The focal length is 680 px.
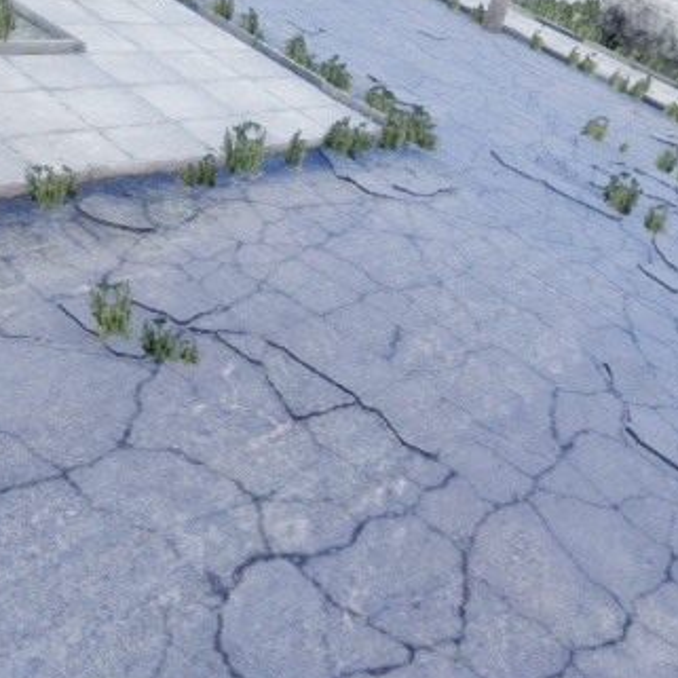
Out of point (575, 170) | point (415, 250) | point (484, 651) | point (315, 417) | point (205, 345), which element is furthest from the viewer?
point (575, 170)

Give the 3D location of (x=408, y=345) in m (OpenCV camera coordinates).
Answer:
(0.64, 0.08, 6.00)

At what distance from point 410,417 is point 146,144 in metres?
4.63

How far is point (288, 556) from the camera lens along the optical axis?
4.00 meters

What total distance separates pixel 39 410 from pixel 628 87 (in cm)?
1578

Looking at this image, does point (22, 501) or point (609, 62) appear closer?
point (22, 501)

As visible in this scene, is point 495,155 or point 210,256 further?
point 495,155

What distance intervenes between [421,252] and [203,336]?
2931 millimetres

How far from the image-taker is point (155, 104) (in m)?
8.75

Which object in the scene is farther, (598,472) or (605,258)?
(605,258)

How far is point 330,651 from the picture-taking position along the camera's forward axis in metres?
3.57

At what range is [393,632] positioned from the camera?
374 cm

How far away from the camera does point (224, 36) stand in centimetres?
1153

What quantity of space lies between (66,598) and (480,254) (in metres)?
5.67

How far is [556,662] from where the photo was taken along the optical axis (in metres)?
3.80

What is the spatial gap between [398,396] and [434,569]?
1575 millimetres

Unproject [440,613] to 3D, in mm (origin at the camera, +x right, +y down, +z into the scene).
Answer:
(618, 1660, 3903)

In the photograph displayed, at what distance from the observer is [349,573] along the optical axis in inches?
157

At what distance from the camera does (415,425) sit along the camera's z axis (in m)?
5.12

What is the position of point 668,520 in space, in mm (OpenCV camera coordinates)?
(2564, 1416, 4965)

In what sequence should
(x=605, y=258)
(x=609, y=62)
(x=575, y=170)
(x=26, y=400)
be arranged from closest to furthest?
(x=26, y=400) → (x=605, y=258) → (x=575, y=170) → (x=609, y=62)

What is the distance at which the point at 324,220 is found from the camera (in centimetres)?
745

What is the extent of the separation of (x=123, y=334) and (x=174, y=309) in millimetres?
552
